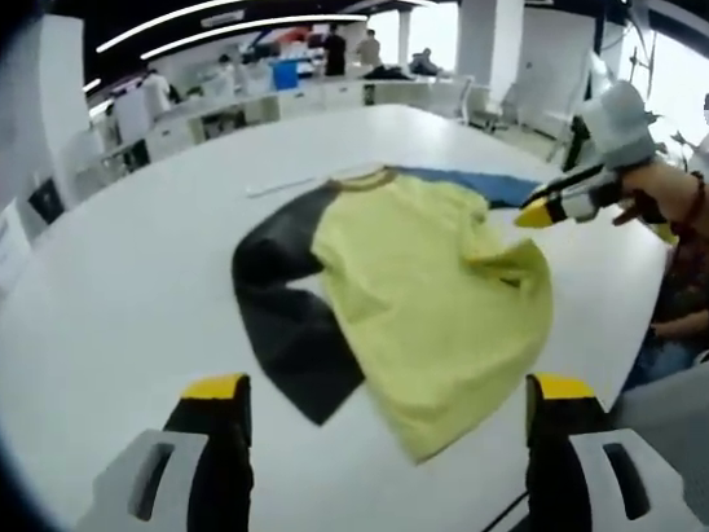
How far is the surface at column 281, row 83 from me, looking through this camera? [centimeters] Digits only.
192.5
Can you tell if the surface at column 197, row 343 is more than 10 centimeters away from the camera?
Yes.
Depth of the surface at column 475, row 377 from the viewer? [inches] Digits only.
8.0
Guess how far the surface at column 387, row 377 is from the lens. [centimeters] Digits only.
21.2
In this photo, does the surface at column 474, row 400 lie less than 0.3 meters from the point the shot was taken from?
Yes.
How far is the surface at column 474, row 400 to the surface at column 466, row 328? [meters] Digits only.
0.075
